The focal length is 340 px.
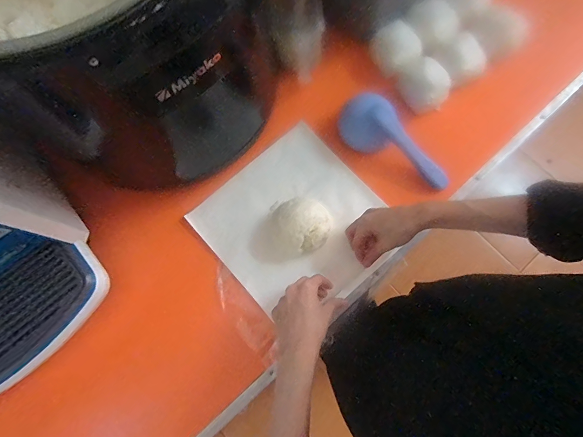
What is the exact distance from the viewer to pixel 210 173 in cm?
56.2

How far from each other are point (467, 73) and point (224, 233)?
0.481m

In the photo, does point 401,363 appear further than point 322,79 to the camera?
No

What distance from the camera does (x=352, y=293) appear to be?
1.679 feet

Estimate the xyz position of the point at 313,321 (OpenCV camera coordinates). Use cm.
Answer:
(2.7, 12.5, 41.1)

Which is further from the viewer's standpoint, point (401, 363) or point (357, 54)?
point (357, 54)

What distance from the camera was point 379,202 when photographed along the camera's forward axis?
0.534m

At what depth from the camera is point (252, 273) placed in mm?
531

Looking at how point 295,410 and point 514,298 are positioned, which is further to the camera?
point 514,298

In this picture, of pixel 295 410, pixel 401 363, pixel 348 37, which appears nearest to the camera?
pixel 295 410

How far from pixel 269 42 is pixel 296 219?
11.33 inches

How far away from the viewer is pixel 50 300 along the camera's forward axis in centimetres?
47.7

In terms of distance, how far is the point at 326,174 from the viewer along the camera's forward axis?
1.838 ft

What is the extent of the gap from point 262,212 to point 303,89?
0.228 meters

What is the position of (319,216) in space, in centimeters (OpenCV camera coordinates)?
(4.4, -0.3, 51.3)

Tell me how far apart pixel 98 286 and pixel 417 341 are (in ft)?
1.503

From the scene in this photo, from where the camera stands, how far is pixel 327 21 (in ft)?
1.786

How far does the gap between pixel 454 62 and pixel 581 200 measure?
337mm

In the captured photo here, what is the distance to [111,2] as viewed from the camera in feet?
1.104

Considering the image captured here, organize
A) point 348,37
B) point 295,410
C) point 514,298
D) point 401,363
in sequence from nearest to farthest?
point 295,410, point 514,298, point 401,363, point 348,37

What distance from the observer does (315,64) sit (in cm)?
57.5

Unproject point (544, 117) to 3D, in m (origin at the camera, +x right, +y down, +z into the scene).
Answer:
(0.430, -0.170, 0.550)

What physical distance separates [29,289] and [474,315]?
598mm
